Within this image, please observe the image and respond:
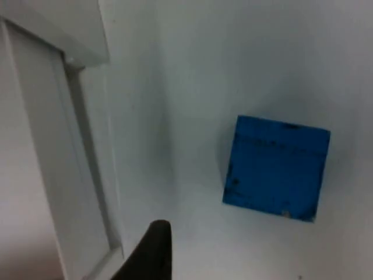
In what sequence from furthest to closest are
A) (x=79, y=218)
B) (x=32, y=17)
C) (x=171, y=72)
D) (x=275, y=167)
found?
(x=171, y=72) → (x=79, y=218) → (x=275, y=167) → (x=32, y=17)

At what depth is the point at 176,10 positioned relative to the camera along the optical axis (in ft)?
0.860

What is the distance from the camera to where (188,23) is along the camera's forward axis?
0.853 feet

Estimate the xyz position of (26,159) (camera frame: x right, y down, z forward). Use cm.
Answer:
(-12.1, 0.7, 27.2)

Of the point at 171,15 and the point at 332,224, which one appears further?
the point at 171,15

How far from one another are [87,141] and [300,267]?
173 millimetres

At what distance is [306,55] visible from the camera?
9.69 inches

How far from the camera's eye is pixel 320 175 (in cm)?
19.1

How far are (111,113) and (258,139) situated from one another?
0.118 m

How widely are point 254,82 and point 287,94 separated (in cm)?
2.4

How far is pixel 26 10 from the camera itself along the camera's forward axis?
16.6cm

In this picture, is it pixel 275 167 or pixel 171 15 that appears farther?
pixel 171 15

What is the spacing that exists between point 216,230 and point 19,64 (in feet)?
0.524

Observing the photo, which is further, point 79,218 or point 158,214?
point 158,214

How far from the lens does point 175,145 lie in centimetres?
25.6

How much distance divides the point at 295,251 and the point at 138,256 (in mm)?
177

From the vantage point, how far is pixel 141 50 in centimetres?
26.4

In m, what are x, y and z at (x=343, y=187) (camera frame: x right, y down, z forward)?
(0.104, 0.025, 0.237)

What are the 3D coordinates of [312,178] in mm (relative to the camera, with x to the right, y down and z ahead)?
(68, 15, 191)

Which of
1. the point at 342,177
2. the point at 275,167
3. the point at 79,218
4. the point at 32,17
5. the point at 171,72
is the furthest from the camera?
the point at 171,72

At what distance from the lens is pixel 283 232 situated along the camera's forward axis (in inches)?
9.49

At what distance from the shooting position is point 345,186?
0.778 feet

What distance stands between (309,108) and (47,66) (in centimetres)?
17.2
